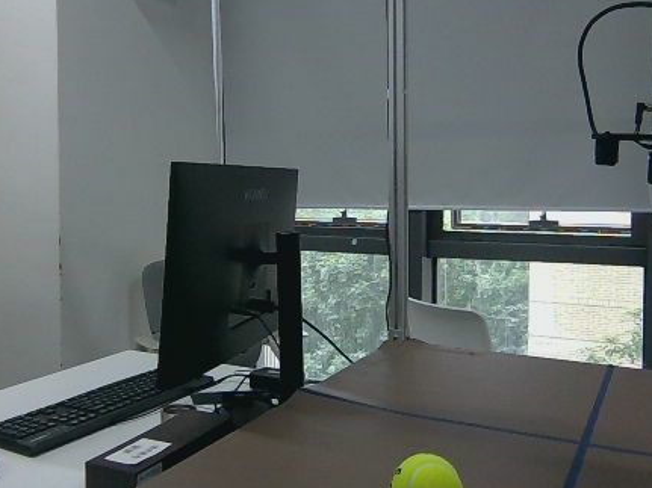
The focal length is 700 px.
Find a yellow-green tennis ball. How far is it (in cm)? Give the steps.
Pixel: (425, 475)
Opposite edges: (395, 472), (459, 481)
Size in pixels = √((459 - 395)² + (481 - 472)²) = 65 px
Real size ≈ 5.8 cm
Distance = focal length · real size / size in pixels = 700 · 5.8 / 65 = 62.5 cm
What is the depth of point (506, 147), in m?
2.60
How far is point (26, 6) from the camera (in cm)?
228.8
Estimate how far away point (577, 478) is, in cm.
76.3
